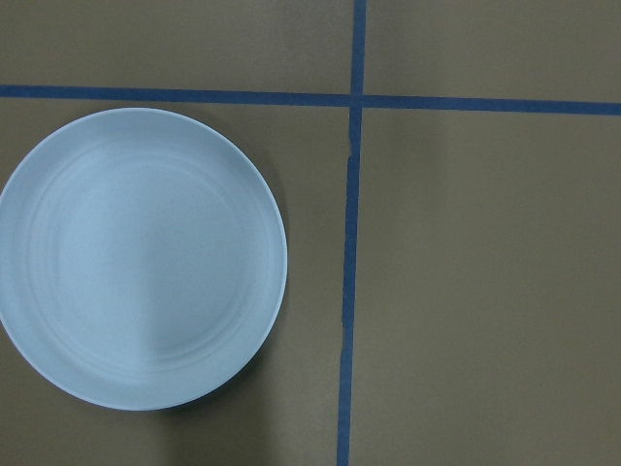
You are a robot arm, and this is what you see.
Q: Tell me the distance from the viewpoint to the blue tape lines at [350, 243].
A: about 364 millimeters
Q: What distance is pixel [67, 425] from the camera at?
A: about 368 millimeters
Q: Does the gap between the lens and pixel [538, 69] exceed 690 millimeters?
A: no
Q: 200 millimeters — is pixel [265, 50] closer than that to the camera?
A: no
